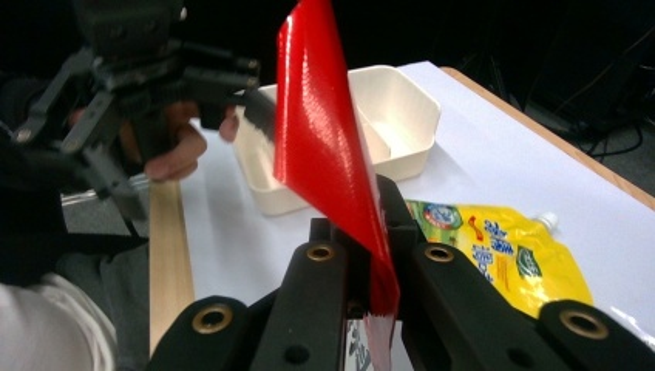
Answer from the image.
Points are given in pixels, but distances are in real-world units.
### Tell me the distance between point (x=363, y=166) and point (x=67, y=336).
I get 396 millimetres.

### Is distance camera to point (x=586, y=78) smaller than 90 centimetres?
no

